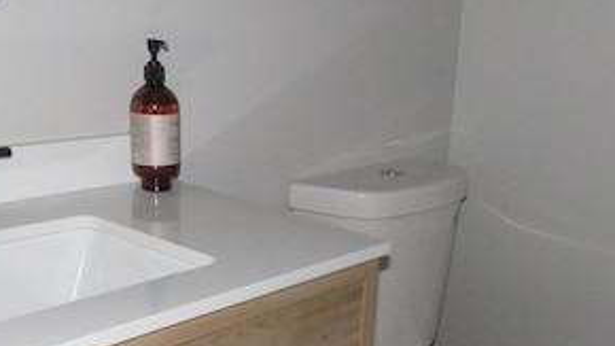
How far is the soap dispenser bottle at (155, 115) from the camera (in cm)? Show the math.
Edge pixels: (155, 37), (154, 192)
Real span ≈ 23.6 cm
Span in pixels = √((155 - 154)² + (192 - 37)²) = 155 px
Focal length ≈ 870 px
Distance from the camera = focal length × real span / span in pixels = 870 × 23.6 / 155 = 132.5 cm
